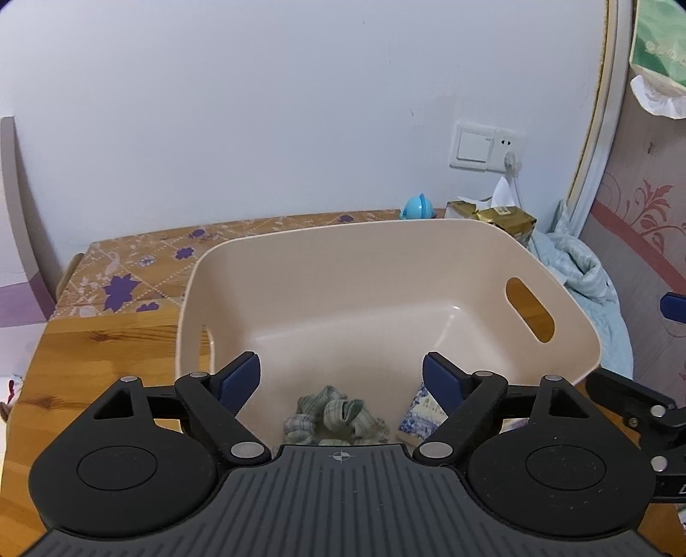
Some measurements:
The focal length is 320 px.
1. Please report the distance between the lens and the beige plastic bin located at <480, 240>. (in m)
From the viewpoint of this photo, the beige plastic bin located at <480, 240> is 0.312 meters away.
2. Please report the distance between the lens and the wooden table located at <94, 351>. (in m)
From the viewpoint of this photo, the wooden table located at <94, 351> is 0.286 meters away.
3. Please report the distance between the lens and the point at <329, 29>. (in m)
From the viewpoint of this photo, the point at <329, 29> is 0.349 meters away.
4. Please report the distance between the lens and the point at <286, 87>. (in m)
From the viewpoint of this photo, the point at <286, 87> is 0.396 meters away.
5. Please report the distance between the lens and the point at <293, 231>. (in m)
From the viewpoint of this photo, the point at <293, 231> is 0.270 meters away.
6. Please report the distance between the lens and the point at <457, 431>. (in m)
From the viewpoint of this photo, the point at <457, 431> is 0.067 meters away.
